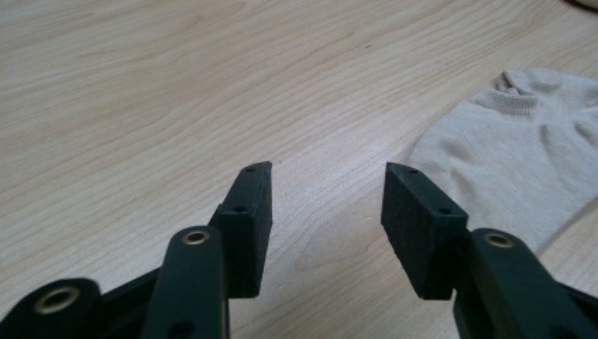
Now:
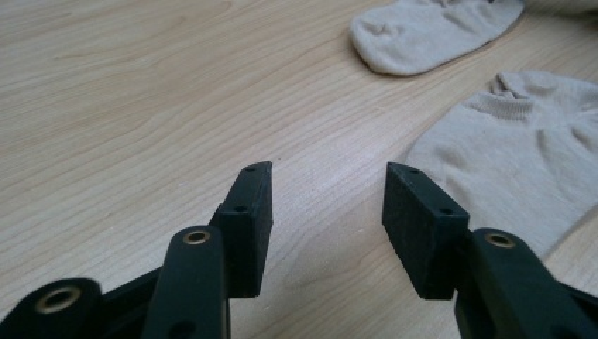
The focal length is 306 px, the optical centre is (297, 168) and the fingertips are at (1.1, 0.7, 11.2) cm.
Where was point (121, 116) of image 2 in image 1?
[142, 110]
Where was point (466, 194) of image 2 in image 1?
[470, 184]
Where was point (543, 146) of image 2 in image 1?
[546, 140]
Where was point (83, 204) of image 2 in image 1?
[108, 190]
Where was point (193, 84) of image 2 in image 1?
[210, 79]
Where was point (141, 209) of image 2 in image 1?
[162, 196]
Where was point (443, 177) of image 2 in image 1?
[448, 168]
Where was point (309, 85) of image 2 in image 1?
[320, 81]
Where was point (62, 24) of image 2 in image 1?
[85, 24]
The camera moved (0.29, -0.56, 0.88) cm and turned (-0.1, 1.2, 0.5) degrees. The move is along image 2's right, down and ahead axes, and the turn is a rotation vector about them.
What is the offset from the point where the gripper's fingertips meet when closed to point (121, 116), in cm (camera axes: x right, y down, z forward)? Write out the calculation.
Match in image 1: (142, 110)
Lens distortion: small
With the camera's turn undone = (142, 110) rotated by (0.1, -1.2, -0.5) degrees = (133, 110)
Shift in x = 133 - 121 = 12 px
Pixels from centre = 133 - 297 = -164 px
Depth = (focal length * move right - pixels from centre * move ahead) / shift = (306 * 0.29 - (-164) * 0.88) / 12 = (88.74 - (-144.32)) / 12 = 233.06 / 12 = 19.4 cm
Right of the camera = (x - centre x) * depth / focal length = (121 - 297) * 19.4 / 306 = -11.2 cm
Down from the camera = (y - centre y) * depth / focal length = (116 - 168) * 19.4 / 306 = -3.3 cm
Offset = (right, down, depth) - fingertips = (-11.2, -3.3, 19.4) - (1.1, 0.7, 11.2) = (-12.3, -4.0, 8.2) cm
Would the fingertips close on that exact spot? no
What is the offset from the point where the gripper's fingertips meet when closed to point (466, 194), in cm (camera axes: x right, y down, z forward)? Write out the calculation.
Match in image 1: (470, 184)
Lens distortion: small
With the camera's turn undone = (470, 184) rotated by (0.1, -1.2, -0.5) degrees = (462, 182)
Shift in y = 182 - 194 = -12 px
Pixels from centre = 182 - 168 = 14 px
Depth = (focal length * move down - pixels from centre * move ahead) / shift = (306 * (-0.56) - 14 * 0.88) / (-12) = (-171.36 - 12.32) / (-12) = -183.68 / (-12) = 15.3 cm
Right of the camera = (x - centre x) * depth / focal length = (466 - 297) * 15.3 / 306 = 8.5 cm
Down from the camera = (y - centre y) * depth / focal length = (194 - 168) * 15.3 / 306 = 1.3 cm
Offset = (right, down, depth) - fingertips = (8.5, 1.3, 15.3) - (1.1, 0.7, 11.2) = (7.4, 0.6, 4.1) cm
Would the fingertips close on that exact spot? no
